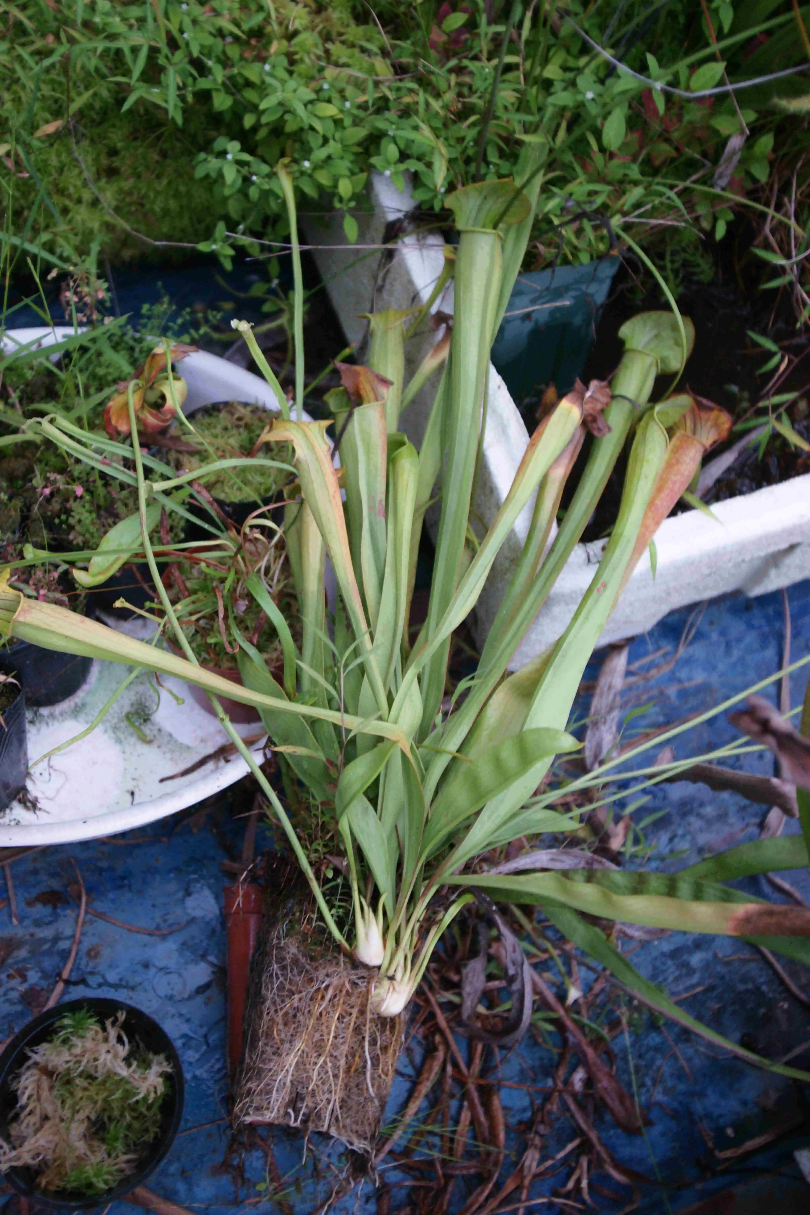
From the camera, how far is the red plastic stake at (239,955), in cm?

Close to 57.1 centimetres.

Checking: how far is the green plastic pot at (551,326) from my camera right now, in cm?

It's 61.2 centimetres away.

